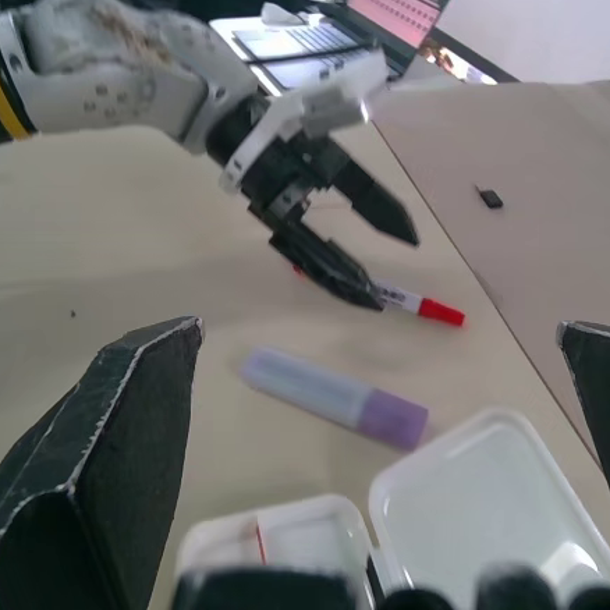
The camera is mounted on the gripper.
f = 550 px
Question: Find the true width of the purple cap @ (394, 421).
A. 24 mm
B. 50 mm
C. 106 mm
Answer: A

